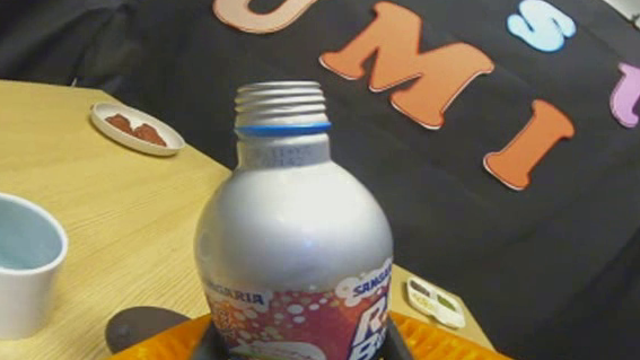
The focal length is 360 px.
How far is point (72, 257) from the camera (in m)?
0.299
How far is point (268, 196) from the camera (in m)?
0.103
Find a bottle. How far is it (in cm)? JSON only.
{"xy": [296, 265], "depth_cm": 9.6}
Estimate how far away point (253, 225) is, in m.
0.100
